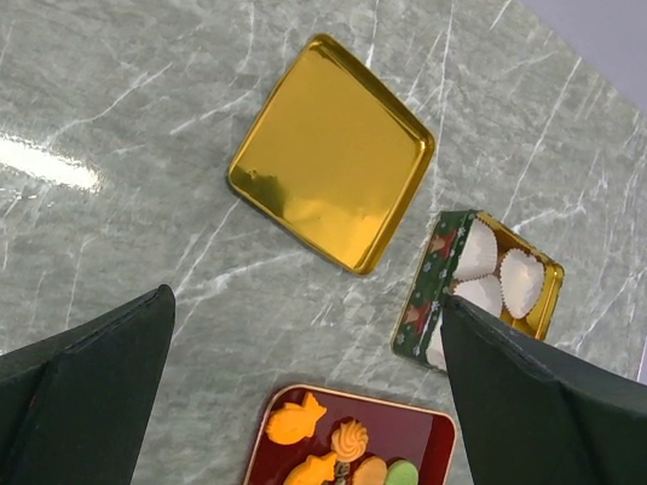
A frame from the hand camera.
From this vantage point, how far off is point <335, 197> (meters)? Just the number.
0.462
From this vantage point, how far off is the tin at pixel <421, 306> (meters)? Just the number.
0.489
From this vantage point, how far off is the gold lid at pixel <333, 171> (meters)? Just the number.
0.460
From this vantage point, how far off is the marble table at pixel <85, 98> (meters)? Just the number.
0.355
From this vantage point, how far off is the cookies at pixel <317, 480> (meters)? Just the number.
0.443
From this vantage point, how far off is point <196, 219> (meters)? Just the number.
0.399
